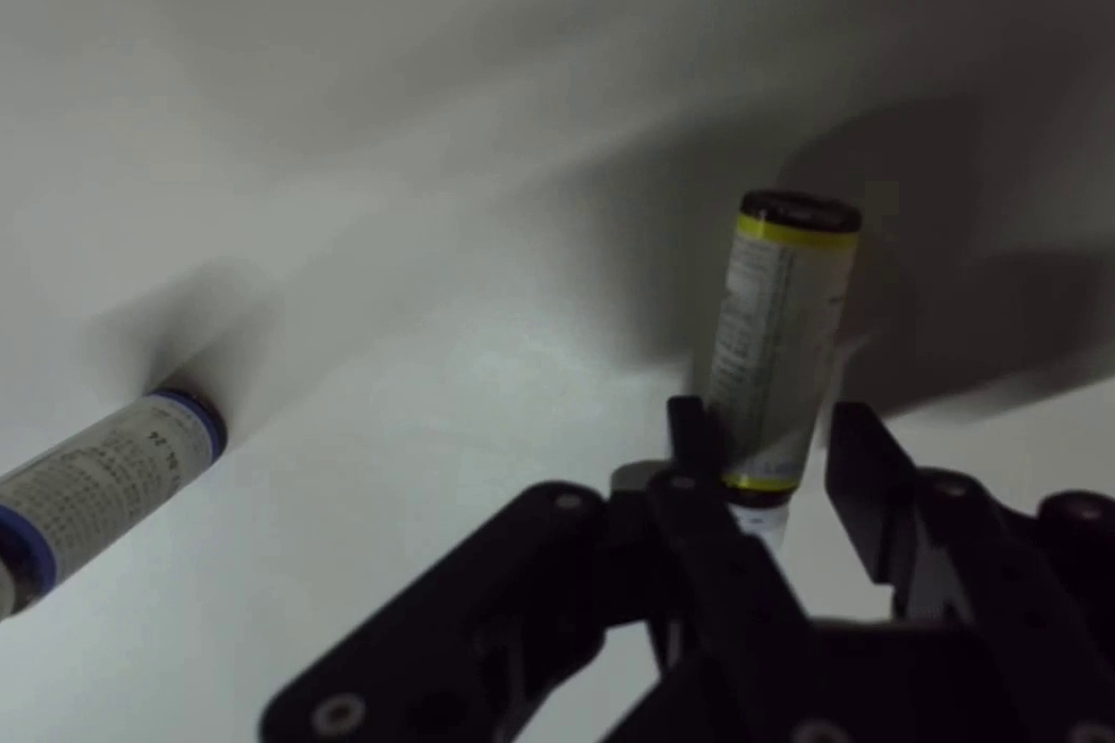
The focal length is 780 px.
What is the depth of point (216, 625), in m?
0.223
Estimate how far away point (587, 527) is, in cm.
11.5
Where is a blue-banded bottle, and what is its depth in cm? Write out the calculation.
Position in the image: (96, 482)
Opposite edges: (30, 461), (95, 557)
Apparent size = sqrt((95 - 30)**2 + (557 - 461)**2) = 116 px
Physical size ~ 2.4 cm
Depth = focal length * physical size / apparent size = 780 * 2.4 / 116 = 16.1 cm
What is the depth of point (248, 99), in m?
0.169
